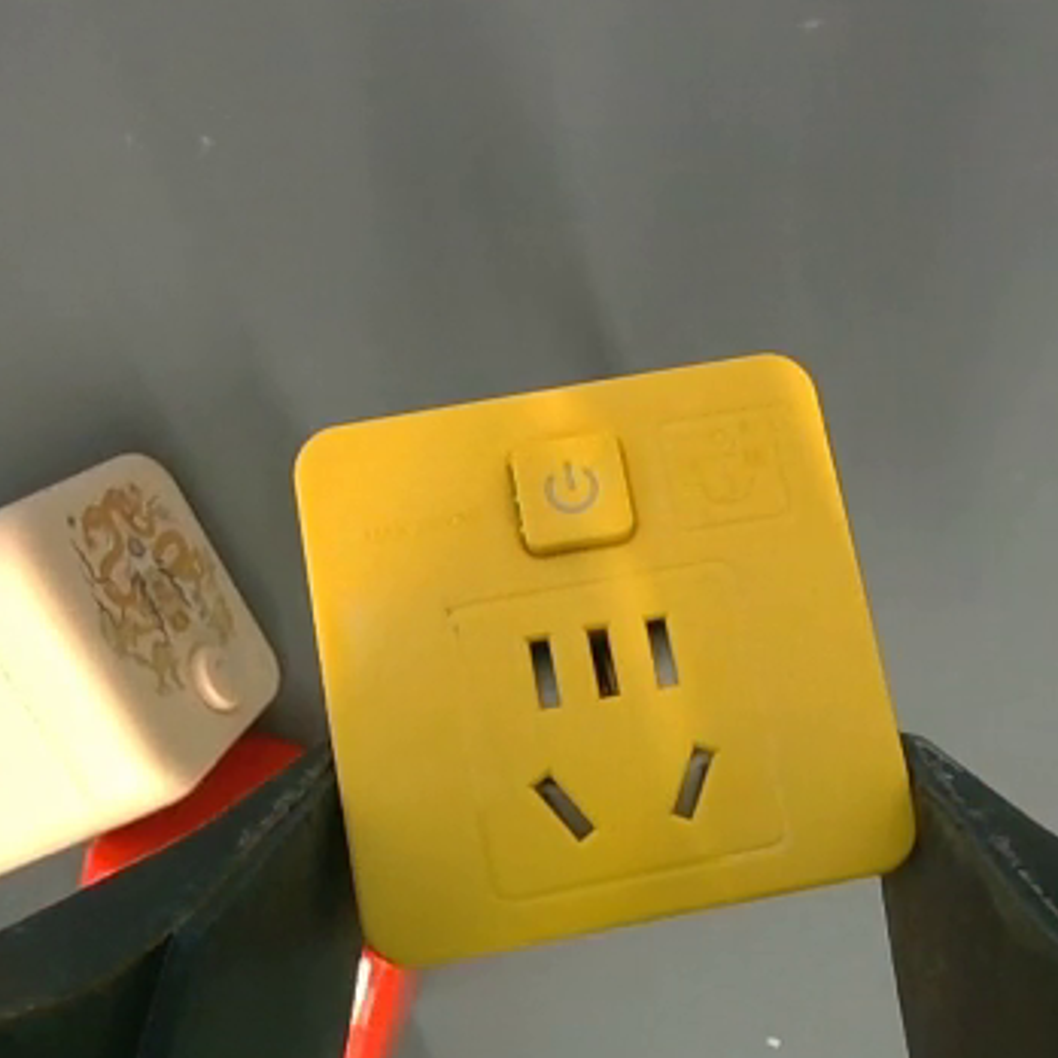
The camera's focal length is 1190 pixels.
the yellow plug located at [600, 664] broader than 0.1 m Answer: No
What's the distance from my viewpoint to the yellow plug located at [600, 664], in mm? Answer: Somewhere near 125 mm.
